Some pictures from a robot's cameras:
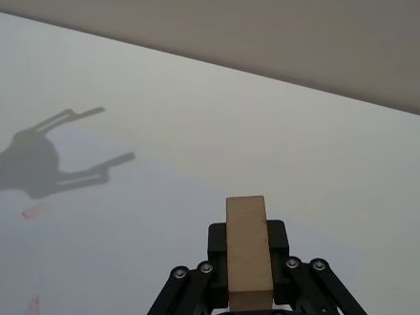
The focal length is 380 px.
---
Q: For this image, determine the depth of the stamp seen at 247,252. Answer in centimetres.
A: About 15.0 cm
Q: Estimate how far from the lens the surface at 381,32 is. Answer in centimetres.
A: About 33.9 cm
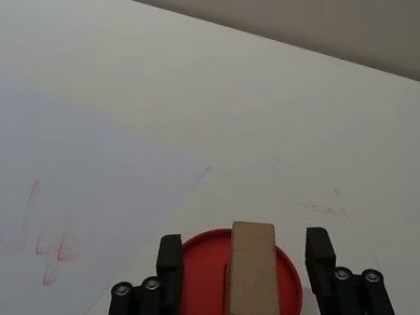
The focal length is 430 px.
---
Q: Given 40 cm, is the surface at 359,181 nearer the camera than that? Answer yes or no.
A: Yes
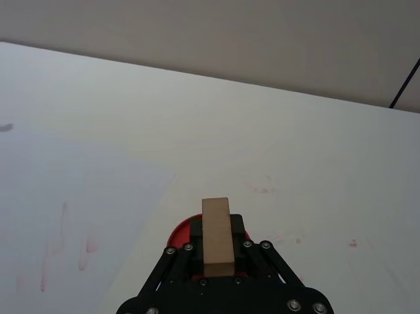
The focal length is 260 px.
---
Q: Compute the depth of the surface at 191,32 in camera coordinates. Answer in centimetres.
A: About 35.2 cm
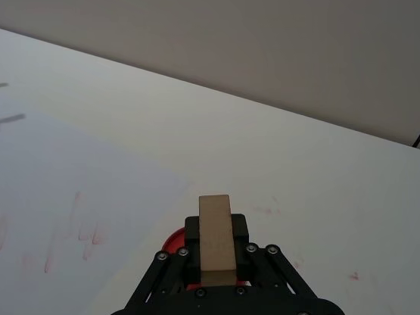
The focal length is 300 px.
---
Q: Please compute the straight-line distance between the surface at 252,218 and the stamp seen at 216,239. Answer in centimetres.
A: About 12.3 cm
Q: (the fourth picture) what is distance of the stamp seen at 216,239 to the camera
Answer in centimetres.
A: About 15.0 cm
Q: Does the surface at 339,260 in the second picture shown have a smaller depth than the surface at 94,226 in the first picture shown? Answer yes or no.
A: Yes
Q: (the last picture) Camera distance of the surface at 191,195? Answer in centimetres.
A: About 27.8 cm
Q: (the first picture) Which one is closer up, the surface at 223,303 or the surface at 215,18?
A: The surface at 223,303
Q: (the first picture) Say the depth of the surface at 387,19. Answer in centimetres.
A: About 32.9 cm
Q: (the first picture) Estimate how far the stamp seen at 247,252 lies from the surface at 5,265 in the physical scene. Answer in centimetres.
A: About 20.0 cm
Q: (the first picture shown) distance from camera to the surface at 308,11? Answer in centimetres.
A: About 36.4 cm
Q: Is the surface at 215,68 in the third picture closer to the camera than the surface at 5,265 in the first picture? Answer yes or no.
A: No
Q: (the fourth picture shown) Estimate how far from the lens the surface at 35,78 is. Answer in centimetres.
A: About 39.3 cm
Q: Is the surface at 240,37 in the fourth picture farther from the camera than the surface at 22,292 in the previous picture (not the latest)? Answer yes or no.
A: Yes
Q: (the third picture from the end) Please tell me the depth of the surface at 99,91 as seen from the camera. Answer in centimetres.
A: About 31.4 cm
